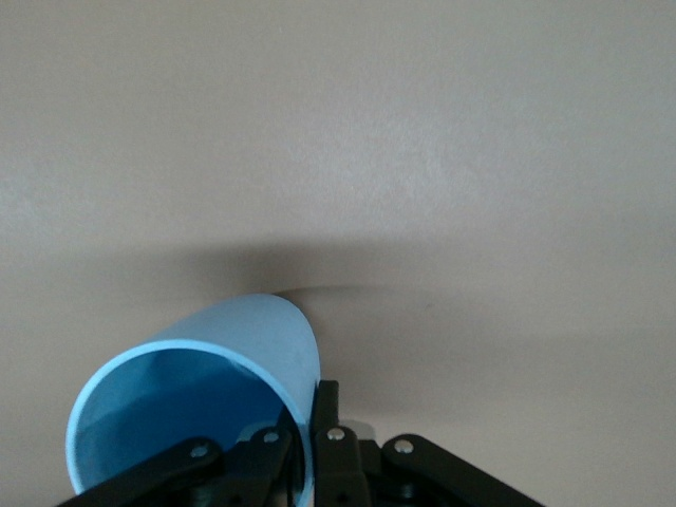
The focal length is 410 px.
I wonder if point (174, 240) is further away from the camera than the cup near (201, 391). yes
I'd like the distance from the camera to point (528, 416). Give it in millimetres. 235mm
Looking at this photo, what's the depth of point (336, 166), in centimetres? 22.2cm
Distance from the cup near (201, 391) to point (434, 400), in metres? 0.129m
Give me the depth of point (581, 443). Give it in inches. 9.3in
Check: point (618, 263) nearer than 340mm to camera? yes
